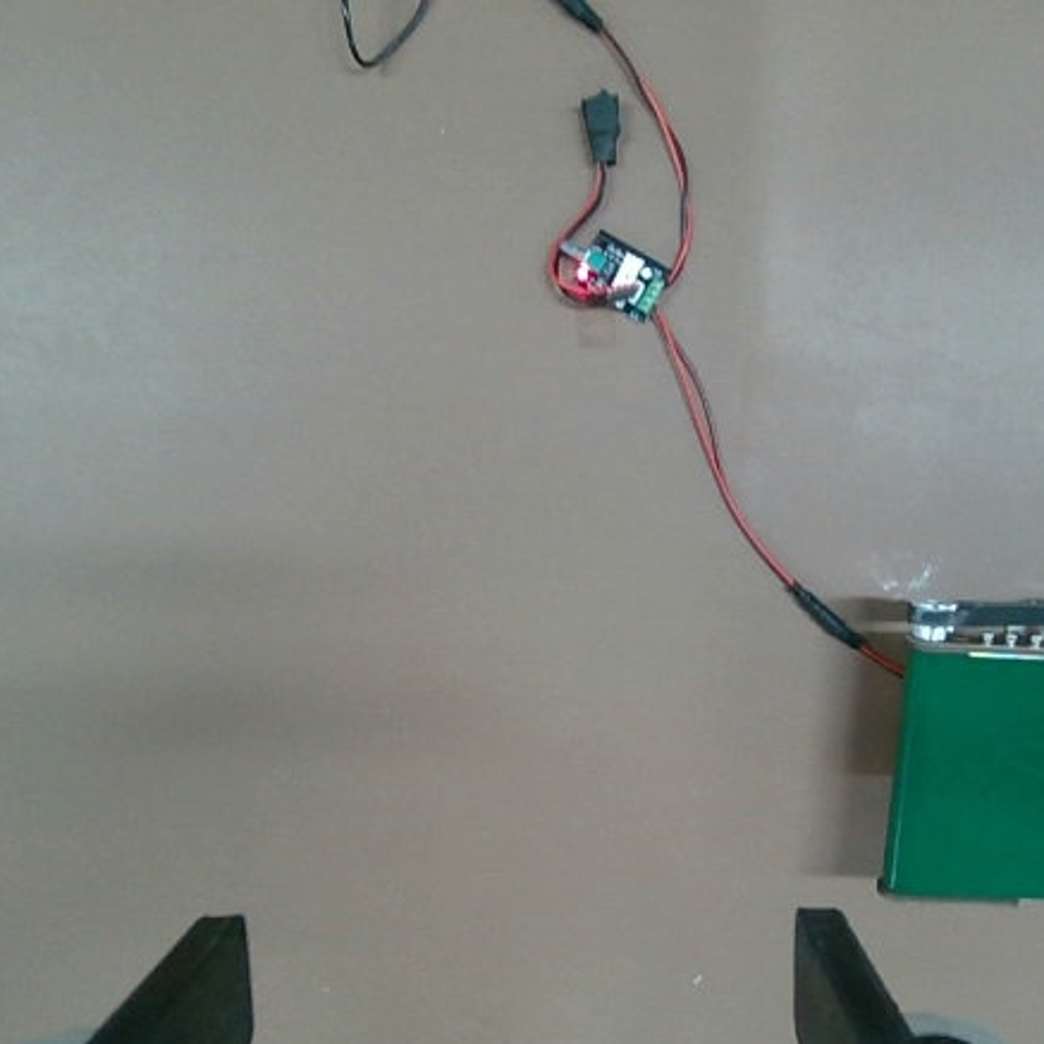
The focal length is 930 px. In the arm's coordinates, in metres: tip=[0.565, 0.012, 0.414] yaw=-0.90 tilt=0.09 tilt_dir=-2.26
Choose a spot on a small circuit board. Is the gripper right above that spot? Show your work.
Small circuit board: pixel (612, 273)
Spot straight below the gripper: (557, 568)
Offset right in the picture ≈ 0.038 m
Offset up in the picture ≈ 0.174 m
Picture right, in the arm's axes = (cos(yaw), sin(yaw)) = (cos(-0.90), sin(-0.90)) = (0.622, -0.783)
Picture up, in the arm's axes = (-sin(yaw), cos(yaw)) = (0.783, 0.622)
Move = offset right × picture right + offset up × picture up = 0.038 × (0.622, -0.783) + 0.174 × (0.783, 0.622) = (0.160, 0.078) m
New position = tip + move = (0.565, 0.012) + (0.160, 0.078) = (0.725, 0.090) m
Length of the move = √(0.160² + 0.078²) = 0.178 m
Lined up (within 0.02 m)? 0.178 ≥ 0.02, so no
